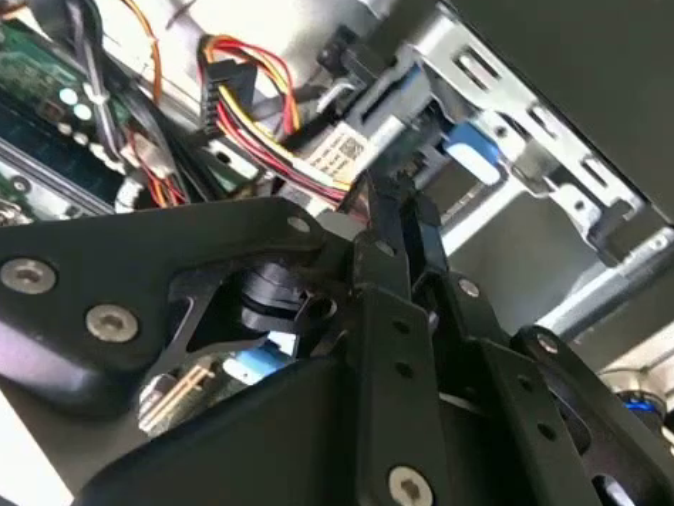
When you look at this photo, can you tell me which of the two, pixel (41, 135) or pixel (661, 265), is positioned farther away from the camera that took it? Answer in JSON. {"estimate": "pixel (41, 135)"}
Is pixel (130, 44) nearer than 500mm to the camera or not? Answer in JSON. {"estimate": true}
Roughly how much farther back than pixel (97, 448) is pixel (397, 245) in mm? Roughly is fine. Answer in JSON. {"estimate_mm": 56}
